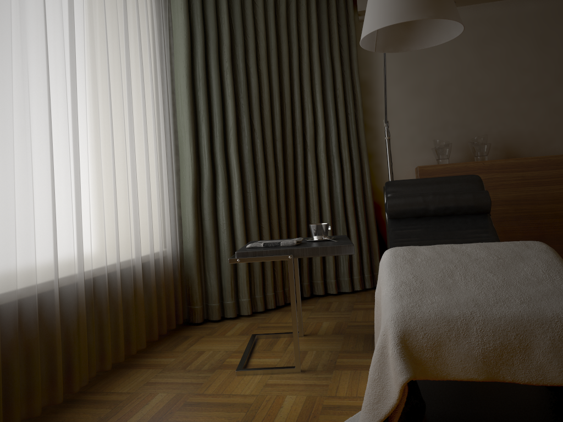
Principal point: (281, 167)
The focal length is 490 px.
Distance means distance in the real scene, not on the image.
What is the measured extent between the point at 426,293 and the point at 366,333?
1092mm

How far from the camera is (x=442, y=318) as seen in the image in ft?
4.72

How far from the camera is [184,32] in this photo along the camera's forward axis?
9.97 feet

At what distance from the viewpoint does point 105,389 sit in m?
2.01

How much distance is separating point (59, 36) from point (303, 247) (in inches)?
53.1

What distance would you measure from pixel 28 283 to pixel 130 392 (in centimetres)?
62

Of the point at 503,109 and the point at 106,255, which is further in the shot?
the point at 503,109

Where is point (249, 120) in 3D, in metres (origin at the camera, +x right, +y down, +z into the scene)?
(-0.21, -0.32, 3.29)

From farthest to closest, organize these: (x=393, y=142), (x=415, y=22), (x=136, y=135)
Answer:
(x=393, y=142), (x=136, y=135), (x=415, y=22)

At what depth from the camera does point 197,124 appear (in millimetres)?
3082

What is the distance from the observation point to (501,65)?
381 centimetres

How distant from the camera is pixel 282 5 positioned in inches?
138

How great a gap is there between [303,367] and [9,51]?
170 cm

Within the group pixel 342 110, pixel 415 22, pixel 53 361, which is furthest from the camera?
pixel 342 110

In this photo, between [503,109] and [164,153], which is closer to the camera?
[164,153]

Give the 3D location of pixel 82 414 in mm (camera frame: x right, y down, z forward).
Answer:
(-731, 906, 1782)

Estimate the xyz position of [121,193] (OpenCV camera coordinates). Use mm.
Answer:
(-783, 129, 2381)

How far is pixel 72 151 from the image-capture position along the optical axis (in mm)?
2023

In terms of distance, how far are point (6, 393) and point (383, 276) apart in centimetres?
133

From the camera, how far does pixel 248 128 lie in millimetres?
3212

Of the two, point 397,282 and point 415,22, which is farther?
point 415,22

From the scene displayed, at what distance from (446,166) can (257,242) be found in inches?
69.6

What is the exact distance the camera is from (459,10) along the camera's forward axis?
12.8 feet
